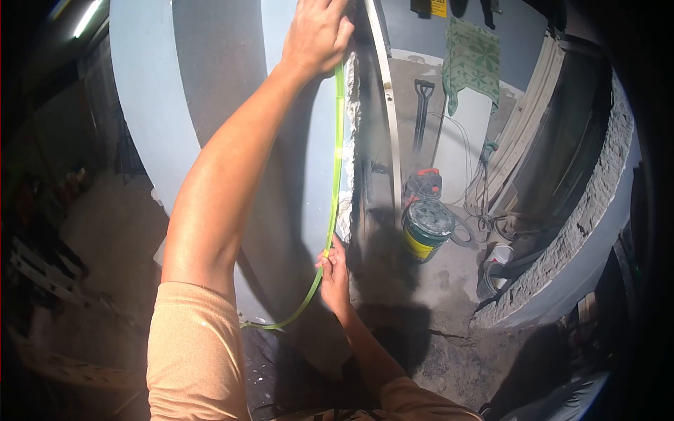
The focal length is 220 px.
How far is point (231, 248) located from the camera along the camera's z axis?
21.6 centimetres

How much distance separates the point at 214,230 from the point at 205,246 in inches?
0.68

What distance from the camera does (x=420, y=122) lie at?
55.28 inches

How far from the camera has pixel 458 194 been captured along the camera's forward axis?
4.861ft

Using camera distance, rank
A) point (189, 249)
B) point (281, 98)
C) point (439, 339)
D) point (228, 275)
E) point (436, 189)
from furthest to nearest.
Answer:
point (436, 189) > point (439, 339) > point (281, 98) > point (228, 275) > point (189, 249)

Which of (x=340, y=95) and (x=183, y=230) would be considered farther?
(x=340, y=95)

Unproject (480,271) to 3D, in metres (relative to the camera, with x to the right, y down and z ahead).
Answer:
(1.064, 0.354, 1.077)

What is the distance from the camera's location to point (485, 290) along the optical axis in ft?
2.989

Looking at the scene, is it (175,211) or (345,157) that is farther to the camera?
(345,157)

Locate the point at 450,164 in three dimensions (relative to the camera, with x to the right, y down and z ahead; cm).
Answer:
(101.6, -40.3, 139.1)

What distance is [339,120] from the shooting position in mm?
338

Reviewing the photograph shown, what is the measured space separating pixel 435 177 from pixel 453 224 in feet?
1.294

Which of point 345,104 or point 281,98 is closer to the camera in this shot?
point 281,98

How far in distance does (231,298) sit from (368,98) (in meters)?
1.561

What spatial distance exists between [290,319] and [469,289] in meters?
1.094

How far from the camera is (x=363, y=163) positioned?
1.493 metres

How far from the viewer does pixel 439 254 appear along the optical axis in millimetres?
1271

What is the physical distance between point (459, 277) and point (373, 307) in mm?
587

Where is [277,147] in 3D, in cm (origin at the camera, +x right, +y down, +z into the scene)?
(-8.0, -14.0, 41.3)

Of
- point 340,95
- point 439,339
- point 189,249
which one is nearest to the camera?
point 189,249

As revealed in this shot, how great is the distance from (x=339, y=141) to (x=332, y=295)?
1.091 feet

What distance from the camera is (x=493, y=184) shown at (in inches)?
50.92

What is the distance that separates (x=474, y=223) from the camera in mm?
1376
